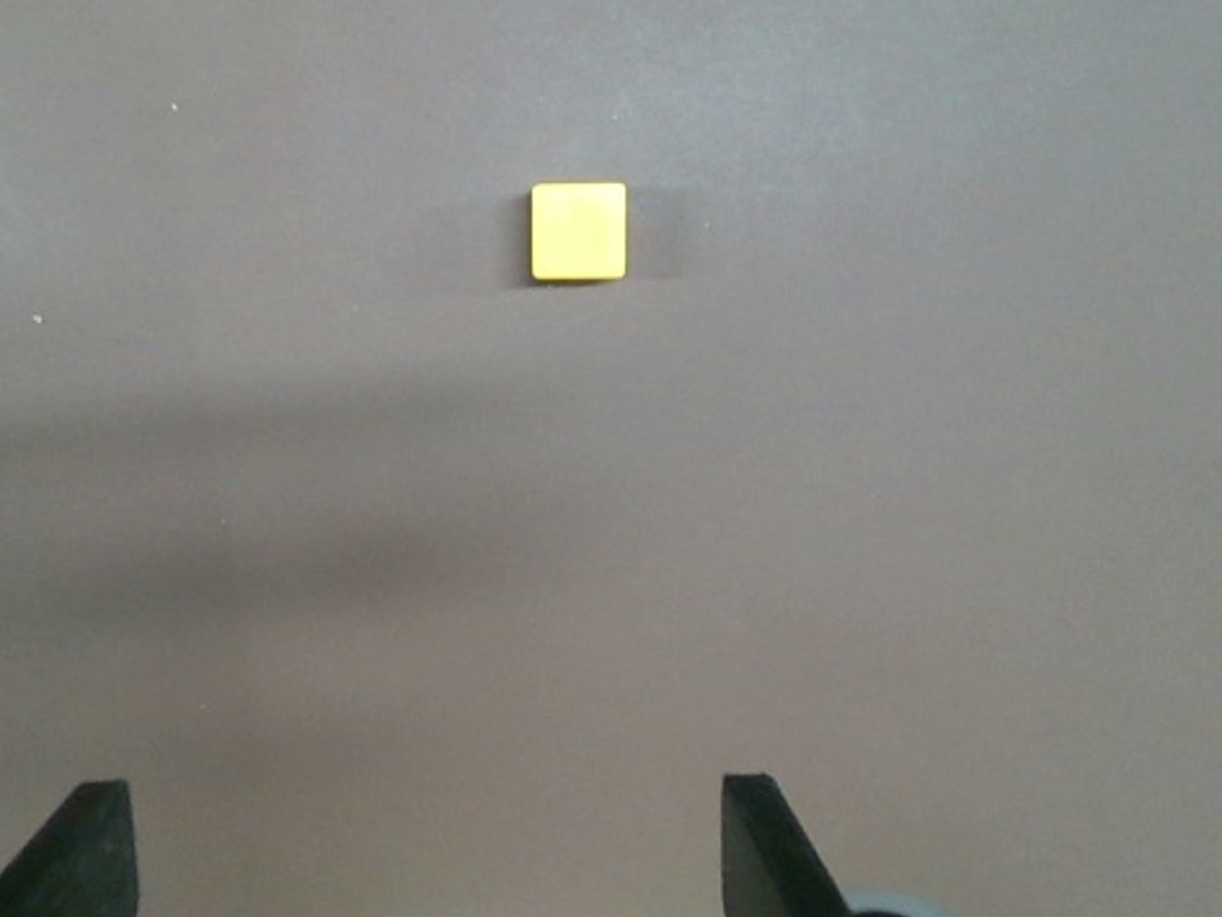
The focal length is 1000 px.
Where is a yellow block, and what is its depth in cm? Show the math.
Pixel: (577, 213)
Endpoints: (579, 184), (579, 280)
Apparent span = 280 - 184 = 96 px
Actual span: about 5.3 cm
Depth = focal length * actual span / apparent span = 1000 * 5.3 / 96 = 55.2 cm
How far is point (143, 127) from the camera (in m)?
0.58
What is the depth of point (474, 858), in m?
0.67
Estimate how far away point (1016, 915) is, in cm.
65.6
